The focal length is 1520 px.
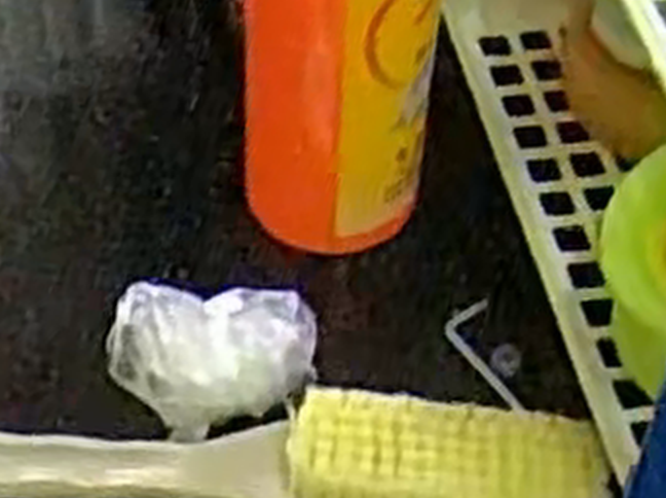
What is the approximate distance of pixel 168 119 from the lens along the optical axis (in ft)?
1.755

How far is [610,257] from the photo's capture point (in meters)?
0.452

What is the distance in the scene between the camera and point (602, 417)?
0.434m

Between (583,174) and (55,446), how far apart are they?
0.191 meters

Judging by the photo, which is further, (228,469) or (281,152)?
(281,152)

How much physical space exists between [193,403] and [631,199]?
0.139 m

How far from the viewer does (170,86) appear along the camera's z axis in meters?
0.547

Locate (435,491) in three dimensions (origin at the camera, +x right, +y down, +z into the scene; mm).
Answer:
(28, 66, 425)

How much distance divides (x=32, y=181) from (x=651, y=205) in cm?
21.6

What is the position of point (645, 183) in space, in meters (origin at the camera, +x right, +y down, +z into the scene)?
(0.088, -0.019, 0.439)

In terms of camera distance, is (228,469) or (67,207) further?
(67,207)

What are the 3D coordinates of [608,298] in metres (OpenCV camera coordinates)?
(0.082, 0.015, 0.468)

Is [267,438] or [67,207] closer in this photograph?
[267,438]

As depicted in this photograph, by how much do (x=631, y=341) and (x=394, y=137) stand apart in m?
0.092

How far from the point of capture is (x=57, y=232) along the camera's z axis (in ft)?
1.693

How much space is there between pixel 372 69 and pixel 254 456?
0.387 ft

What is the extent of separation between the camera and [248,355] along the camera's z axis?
447 mm

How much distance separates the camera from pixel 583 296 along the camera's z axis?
1.542 feet

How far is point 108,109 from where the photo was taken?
548 millimetres

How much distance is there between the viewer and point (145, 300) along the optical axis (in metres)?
0.426

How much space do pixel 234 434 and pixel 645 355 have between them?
0.392ft
